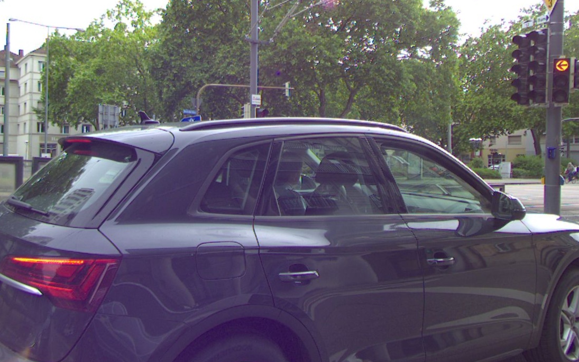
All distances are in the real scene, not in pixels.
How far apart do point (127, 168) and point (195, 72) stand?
139 ft

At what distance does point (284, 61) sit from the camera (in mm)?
38324

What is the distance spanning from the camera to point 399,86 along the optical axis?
3814 cm

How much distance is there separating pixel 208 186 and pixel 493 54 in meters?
79.3

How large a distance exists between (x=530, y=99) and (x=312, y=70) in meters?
34.1

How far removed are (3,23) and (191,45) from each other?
1864 centimetres

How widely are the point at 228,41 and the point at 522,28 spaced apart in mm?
36722

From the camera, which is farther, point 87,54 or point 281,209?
point 87,54

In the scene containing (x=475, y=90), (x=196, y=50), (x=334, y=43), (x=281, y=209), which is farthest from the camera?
(x=475, y=90)

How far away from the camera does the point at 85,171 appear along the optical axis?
2.96 metres

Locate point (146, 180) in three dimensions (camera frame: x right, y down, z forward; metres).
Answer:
(-0.59, 0.00, 2.07)

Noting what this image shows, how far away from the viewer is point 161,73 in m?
43.1

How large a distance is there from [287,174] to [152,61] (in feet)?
138

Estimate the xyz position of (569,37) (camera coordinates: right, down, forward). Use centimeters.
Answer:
(3292, -1656, 6751)

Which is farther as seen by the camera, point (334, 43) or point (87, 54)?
point (87, 54)

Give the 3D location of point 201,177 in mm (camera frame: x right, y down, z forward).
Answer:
(-382, -16, 2226)

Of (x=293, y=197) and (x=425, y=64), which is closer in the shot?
(x=293, y=197)

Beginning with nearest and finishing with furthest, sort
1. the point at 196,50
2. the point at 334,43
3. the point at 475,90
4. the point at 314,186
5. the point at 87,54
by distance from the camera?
the point at 314,186 → the point at 334,43 → the point at 196,50 → the point at 87,54 → the point at 475,90

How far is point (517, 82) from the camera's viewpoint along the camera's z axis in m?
10.9

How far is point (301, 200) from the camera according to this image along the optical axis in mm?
3574

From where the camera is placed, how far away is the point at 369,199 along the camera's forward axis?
281 cm

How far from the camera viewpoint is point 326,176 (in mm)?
2985

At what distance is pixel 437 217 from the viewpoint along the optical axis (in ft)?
10.4
